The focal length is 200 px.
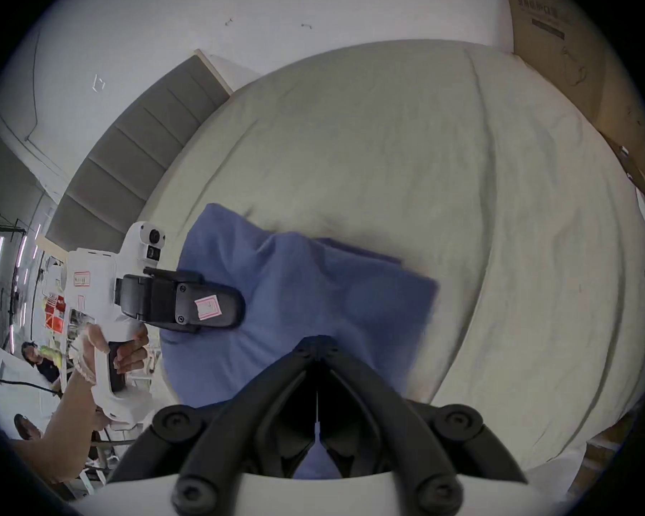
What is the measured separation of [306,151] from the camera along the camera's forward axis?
0.282m

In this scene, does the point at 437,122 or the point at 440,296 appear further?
the point at 437,122

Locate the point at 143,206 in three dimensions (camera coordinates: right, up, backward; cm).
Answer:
(-72.2, 20.8, -59.1)

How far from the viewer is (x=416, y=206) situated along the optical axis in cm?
18.6

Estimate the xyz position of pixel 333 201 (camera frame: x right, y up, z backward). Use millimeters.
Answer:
(12, 64, -225)

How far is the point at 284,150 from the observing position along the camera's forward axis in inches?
12.09

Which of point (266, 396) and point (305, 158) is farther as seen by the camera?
point (305, 158)

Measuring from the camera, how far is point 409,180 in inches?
7.85

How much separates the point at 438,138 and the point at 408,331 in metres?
0.236

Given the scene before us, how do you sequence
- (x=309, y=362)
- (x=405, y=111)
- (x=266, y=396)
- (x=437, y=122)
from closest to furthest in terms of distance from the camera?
1. (x=266, y=396)
2. (x=309, y=362)
3. (x=437, y=122)
4. (x=405, y=111)

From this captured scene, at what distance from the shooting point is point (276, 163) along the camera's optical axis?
296 mm

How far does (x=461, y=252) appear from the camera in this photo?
153 mm

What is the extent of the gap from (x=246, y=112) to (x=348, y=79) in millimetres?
332

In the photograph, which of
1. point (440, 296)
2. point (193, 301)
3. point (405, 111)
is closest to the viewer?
point (440, 296)

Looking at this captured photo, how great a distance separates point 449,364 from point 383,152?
240 mm

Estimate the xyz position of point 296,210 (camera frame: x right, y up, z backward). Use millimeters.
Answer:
(-31, 58, -240)

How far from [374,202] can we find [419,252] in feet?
0.236

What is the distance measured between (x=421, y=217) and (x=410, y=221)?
0.037ft

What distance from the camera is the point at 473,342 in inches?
4.86

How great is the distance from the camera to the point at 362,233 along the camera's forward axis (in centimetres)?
19.6

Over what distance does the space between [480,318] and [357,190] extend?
6.98 inches

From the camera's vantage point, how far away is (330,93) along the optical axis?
0.350 m

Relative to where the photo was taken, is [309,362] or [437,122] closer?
[309,362]
